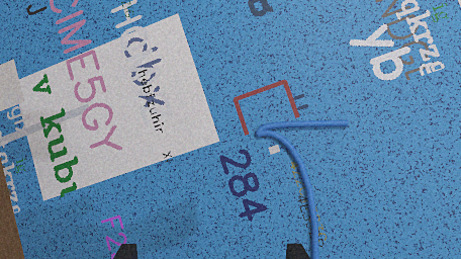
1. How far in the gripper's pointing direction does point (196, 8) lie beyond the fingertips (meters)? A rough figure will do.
0.16 meters.
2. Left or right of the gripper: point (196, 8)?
Left.
